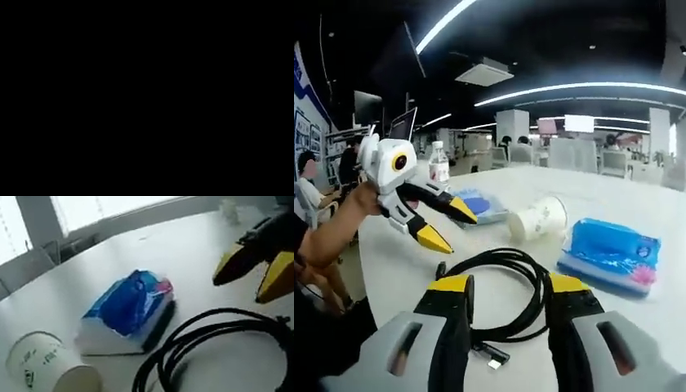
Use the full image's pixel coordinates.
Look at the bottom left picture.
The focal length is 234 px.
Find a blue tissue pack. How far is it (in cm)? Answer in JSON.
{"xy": [130, 300], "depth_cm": 28.9}
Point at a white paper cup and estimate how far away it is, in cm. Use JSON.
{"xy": [51, 371], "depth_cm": 16.7}
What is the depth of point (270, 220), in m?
0.210
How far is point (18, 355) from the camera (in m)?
0.188
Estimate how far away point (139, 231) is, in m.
1.406
